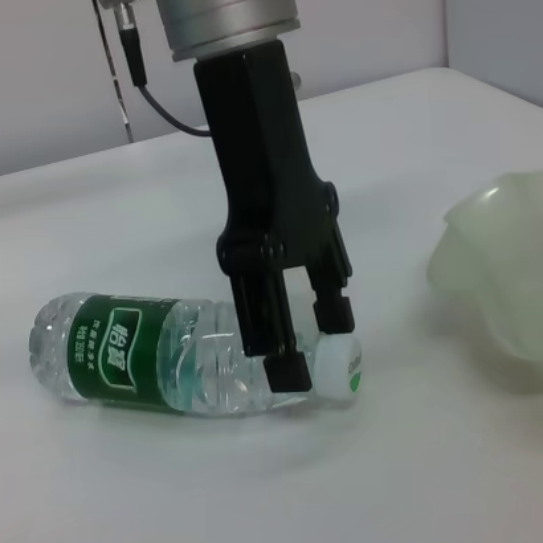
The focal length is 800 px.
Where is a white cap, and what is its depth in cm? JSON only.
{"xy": [338, 368], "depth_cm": 39.0}
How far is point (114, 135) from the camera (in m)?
0.862
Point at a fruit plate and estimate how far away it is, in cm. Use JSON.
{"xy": [521, 315], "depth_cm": 45.5}
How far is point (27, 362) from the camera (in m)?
0.504
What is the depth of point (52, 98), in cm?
82.1
